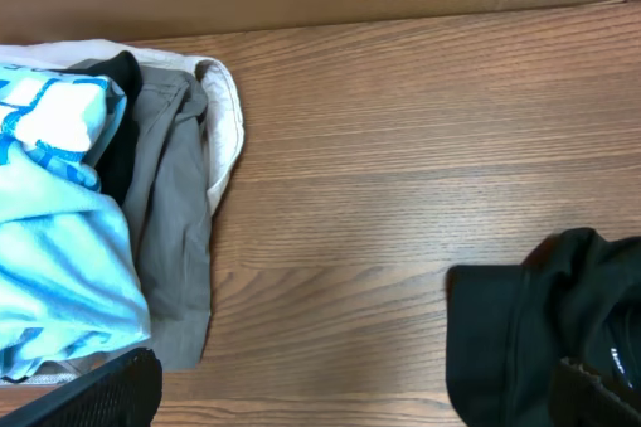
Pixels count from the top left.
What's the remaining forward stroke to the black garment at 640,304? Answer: 21.5 cm.
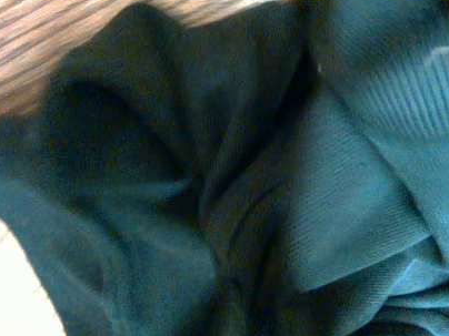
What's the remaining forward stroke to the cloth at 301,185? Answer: 2.2 cm.
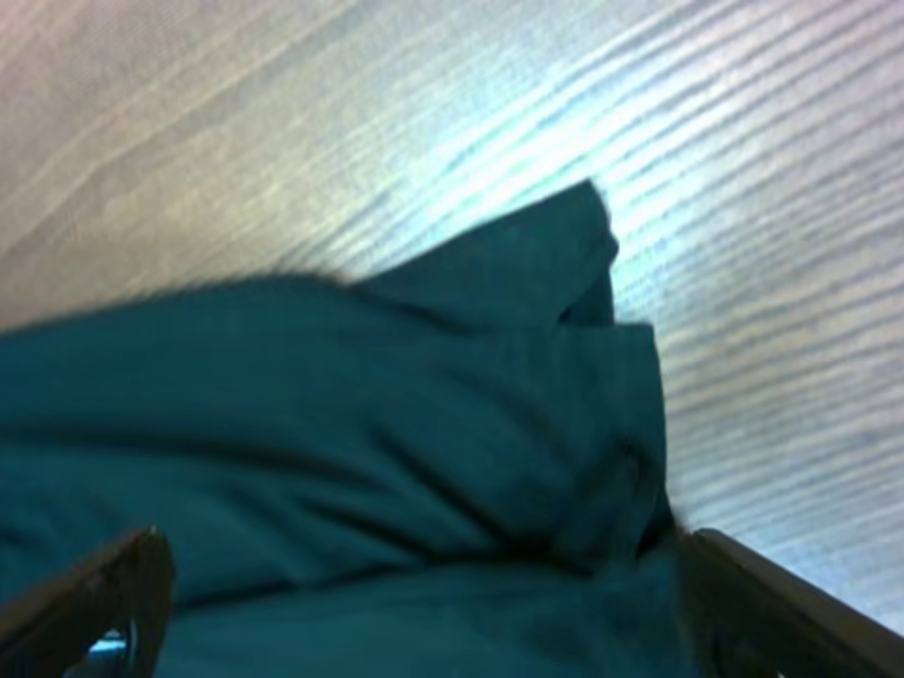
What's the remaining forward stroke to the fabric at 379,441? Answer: 18.4 cm.
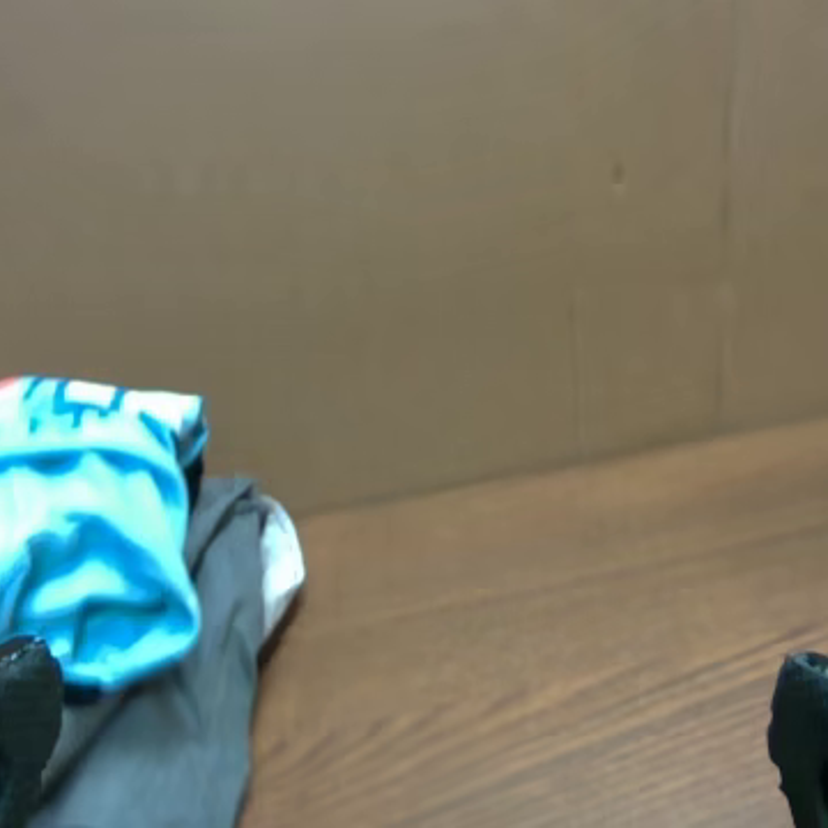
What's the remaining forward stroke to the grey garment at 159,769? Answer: 17.1 cm.
